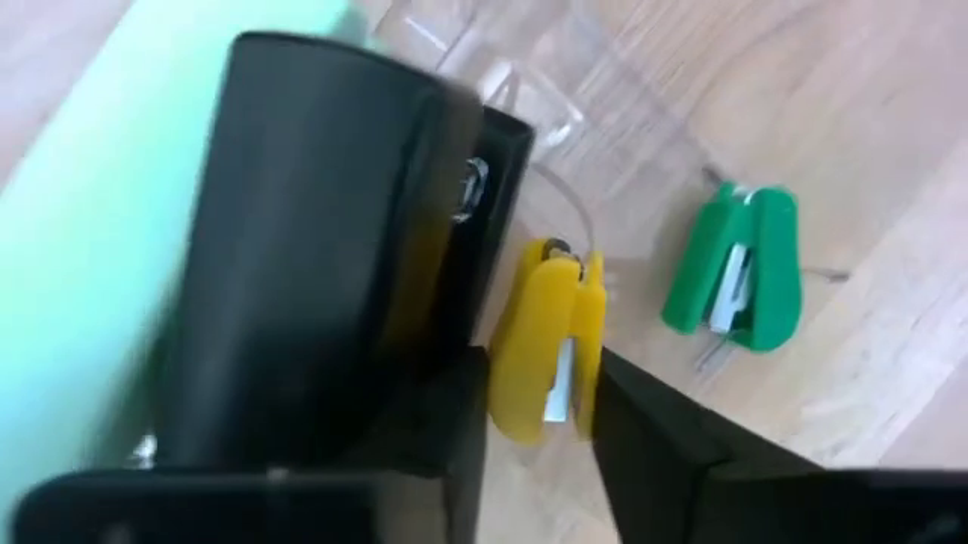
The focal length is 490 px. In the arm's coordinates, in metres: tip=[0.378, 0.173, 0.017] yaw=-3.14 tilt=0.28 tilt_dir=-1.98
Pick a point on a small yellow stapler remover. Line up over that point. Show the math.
Small yellow stapler remover: at (546, 342)
Where the gripper would land: (533, 362)
Gap right in the picture ≈ 0.000 m
Gap up in the picture ≈ 0.008 m
Picture right, in the arm's axes = (cos(yaw), sin(yaw)) = (cos(-3.14), sin(-3.14)) = (-1.000, -0.002)
Picture up, in the arm's axes = (-sin(yaw), cos(yaw)) = (0.002, -1.000)
Move = gap right × picture right + gap up × picture up = 0.000 × (-1.000, -0.002) + 0.008 × (0.002, -1.000) = (0.000, -0.008) m
New position = tip + move = (0.378, 0.173) + (0.000, -0.008) = (0.378, 0.165) m
Distance to move = √(0.000² + (-0.008)²) = 0.008 m
Lined up before the move (within 0.02 m)? 0.008 < 0.02, so yes
